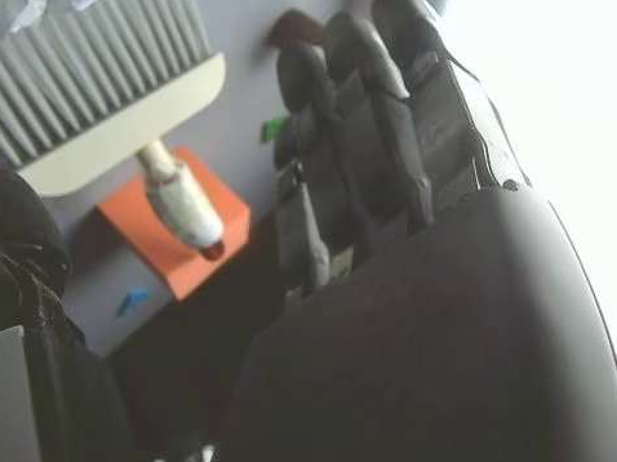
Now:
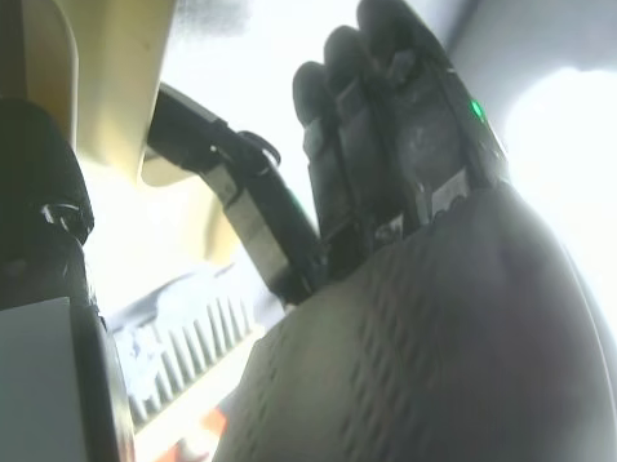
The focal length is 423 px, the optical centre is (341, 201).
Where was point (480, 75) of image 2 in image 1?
out of view
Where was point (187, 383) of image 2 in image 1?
[135, 92]
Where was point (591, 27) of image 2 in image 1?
out of view
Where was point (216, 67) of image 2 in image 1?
out of view
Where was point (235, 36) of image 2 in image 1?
out of view
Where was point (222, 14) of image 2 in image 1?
out of view
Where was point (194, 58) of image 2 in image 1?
out of view
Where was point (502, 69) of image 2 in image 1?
out of view
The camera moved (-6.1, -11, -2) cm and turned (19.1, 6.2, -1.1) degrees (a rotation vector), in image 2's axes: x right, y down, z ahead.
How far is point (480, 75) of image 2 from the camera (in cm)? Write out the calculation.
Match in image 1: out of view, so can't triangulate
Estimated depth: about 39.0 cm
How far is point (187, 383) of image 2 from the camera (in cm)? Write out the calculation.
Match in image 1: (135, 92)
Lens distortion: small
Without the rotation = (135, 92) rotated by (-19.1, -6.2, 1.1) degrees = (83, 229)
Parallax in y = 229 - 383 = -154 px
Pixels from centre = 229 - 201 = 28 px
Depth = (focal length * move down - pixels from centre * move ahead) / parallax = (423 * (-11) - 28 * (-2)) / (-154) = (-4653 - (-56)) / (-154) = -4597 / (-154) = 29.9 cm
